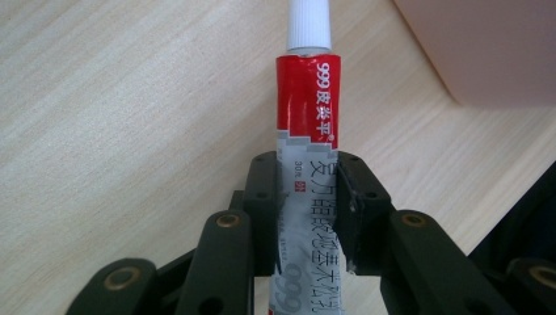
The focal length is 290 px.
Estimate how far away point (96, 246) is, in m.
0.12
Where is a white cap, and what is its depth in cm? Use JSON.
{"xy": [310, 16], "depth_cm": 9.2}
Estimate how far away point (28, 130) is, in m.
0.11
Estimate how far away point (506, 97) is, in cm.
12.7
